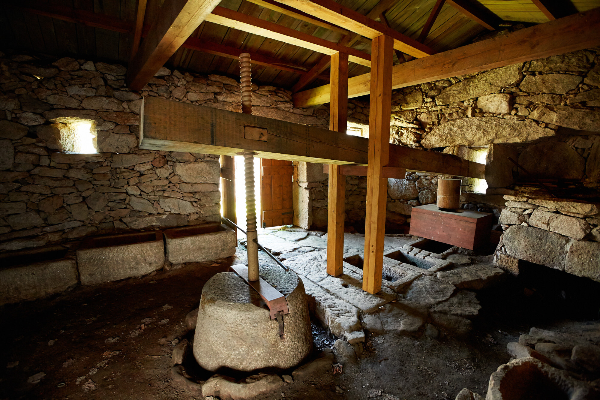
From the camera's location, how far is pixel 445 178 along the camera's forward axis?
15.5 feet

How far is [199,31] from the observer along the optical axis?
355 centimetres

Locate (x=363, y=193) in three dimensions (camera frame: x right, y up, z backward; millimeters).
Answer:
(1624, 177, -6484)

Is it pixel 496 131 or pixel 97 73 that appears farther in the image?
pixel 496 131

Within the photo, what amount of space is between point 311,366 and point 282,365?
0.23m

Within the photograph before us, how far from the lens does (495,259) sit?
370cm

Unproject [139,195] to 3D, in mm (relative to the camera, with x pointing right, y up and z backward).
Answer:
(-2613, 73, -4102)

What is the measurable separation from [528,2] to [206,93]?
16.0ft

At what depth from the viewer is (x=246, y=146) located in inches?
63.7

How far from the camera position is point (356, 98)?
6051 millimetres

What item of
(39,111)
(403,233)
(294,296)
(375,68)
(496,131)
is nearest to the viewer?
(294,296)

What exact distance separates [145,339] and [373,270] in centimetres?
241

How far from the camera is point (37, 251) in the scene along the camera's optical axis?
11.3 ft

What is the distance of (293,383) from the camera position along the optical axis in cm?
190

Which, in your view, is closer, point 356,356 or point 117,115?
point 356,356

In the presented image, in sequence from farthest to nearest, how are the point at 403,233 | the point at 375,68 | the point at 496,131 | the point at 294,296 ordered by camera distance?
1. the point at 403,233
2. the point at 496,131
3. the point at 375,68
4. the point at 294,296

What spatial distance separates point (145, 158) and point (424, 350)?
453 centimetres

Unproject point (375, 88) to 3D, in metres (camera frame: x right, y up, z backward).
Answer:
(0.82, 1.20, -2.73)

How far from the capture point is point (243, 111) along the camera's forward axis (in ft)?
5.98

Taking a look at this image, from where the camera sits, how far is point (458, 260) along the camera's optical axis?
12.5 ft

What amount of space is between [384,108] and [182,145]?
82.5 inches

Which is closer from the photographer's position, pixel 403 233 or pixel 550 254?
pixel 550 254

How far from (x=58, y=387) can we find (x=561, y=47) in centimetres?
534
